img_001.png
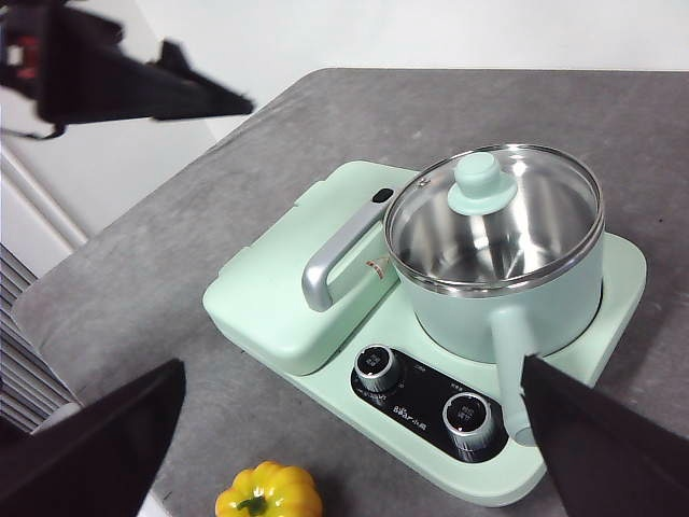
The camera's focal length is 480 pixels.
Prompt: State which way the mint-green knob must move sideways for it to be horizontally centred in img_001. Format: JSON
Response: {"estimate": "left"}

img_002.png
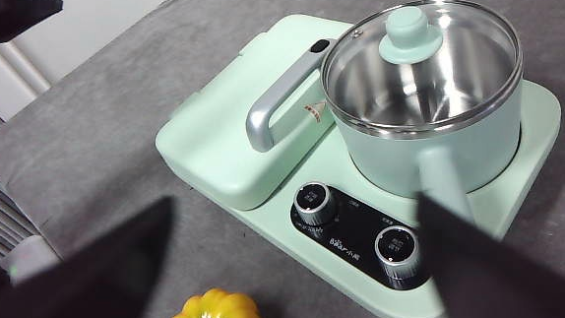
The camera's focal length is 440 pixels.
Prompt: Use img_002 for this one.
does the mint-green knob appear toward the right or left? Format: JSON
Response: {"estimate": "right"}

